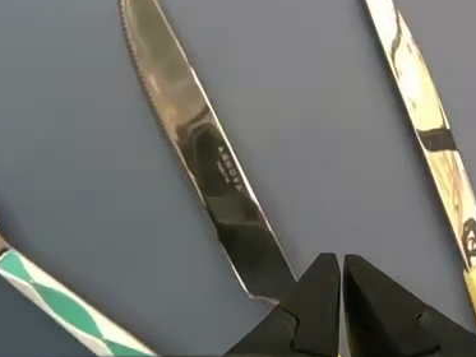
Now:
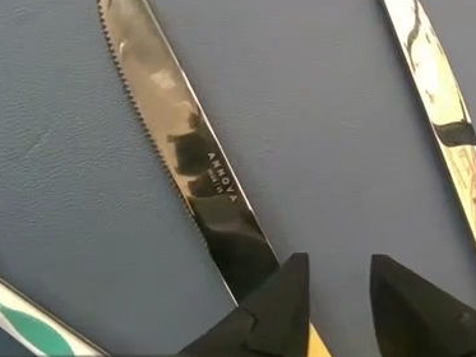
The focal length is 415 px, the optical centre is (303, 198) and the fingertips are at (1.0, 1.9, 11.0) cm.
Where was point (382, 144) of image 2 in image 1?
[370, 146]
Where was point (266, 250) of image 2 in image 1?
[267, 236]
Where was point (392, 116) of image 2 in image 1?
[379, 120]
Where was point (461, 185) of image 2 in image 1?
[443, 190]
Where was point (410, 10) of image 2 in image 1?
[392, 21]
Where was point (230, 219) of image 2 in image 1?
[235, 212]
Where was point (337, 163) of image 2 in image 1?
[330, 160]
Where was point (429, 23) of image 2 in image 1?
[410, 34]
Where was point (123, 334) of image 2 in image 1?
[137, 310]
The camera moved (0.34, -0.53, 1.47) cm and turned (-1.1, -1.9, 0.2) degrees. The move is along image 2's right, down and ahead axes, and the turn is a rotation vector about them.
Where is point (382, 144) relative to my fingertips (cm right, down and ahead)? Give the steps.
In image 1: (370, 146)
Lens distortion: small
Corrected for the turn = (370, 146) rotated by (1.1, 1.9, -0.2) degrees = (384, 137)
Shift in y = 137 - 144 = -7 px, too small to triangulate
Estimated depth ≈ 12.1 cm
Right of the camera = (x - centre x) × depth / focal length = (382 - 303) × 12.1 / 415 = 2.3 cm
Down from the camera = (y - centre y) × depth / focal length = (144 - 198) × 12.1 / 415 = -1.6 cm
Offset = (right, down, depth) - fingertips = (2.3, -1.6, 12.1) - (1.0, 1.9, 11.0) = (1.3, -3.5, 1.1) cm
If I closed now, would that point be between the fingertips? no
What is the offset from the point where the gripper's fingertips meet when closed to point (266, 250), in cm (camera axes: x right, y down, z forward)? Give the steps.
In image 1: (267, 236)
Lens distortion: small
Corrected for the turn = (267, 236) rotated by (1.1, 1.9, -0.2) degrees = (281, 228)
Shift in y = 228 - 250 = -22 px
Pixels from centre = 228 - 198 = 30 px
Depth = (focal length × move down - pixels from centre × move ahead) / shift = (415 × (-0.53) - 30 × 1.47) / (-22) = (-219.95 - 44.1) / (-22) = -264.05 / (-22) = 12.0 cm
Right of the camera = (x - centre x) × depth / focal length = (266 - 303) × 12.0 / 415 = -1.1 cm
Down from the camera = (y - centre y) × depth / focal length = (250 - 198) × 12.0 / 415 = 1.5 cm
Offset = (right, down, depth) - fingertips = (-1.1, 1.5, 12.0) - (1.0, 1.9, 11.0) = (-2.1, -0.4, 1.0) cm
If I closed now, would that point be between the fingertips? maybe
